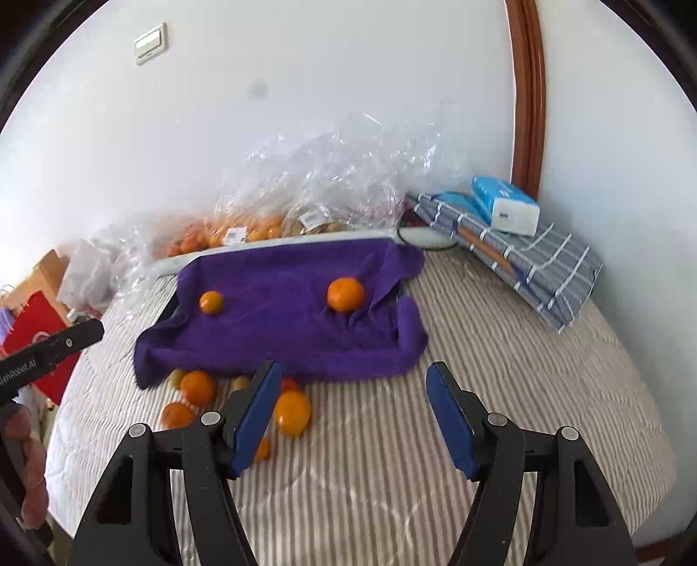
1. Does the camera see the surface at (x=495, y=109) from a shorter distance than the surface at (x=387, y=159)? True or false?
false
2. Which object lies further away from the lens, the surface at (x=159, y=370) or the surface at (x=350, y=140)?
the surface at (x=350, y=140)
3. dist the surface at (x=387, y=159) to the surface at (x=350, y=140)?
7.8cm
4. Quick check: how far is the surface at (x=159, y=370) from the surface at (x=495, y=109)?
76.5cm
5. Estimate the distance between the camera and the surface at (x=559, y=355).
24.1cm
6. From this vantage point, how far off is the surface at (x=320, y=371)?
24.7cm
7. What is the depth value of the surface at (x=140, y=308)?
38.2cm
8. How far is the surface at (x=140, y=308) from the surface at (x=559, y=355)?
65.3cm
